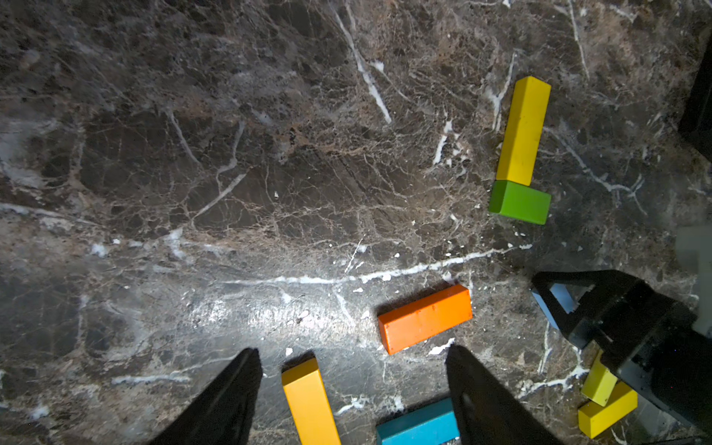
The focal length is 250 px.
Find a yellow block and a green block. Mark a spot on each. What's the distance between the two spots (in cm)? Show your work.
Yellow block: pixel (523, 131), depth ≈ 23.1 cm
Green block: pixel (520, 202), depth ≈ 23.8 cm
Offset across the image ≈ 6.2 cm
Depth offset = 23.8 - 23.1 = 0.7 cm
Distance = √(offset across the image² + depth offset²) = √(6.2² + 0.7²) = 6.2 cm
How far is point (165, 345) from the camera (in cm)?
17.7
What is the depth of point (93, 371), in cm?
16.6
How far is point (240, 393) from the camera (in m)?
0.080
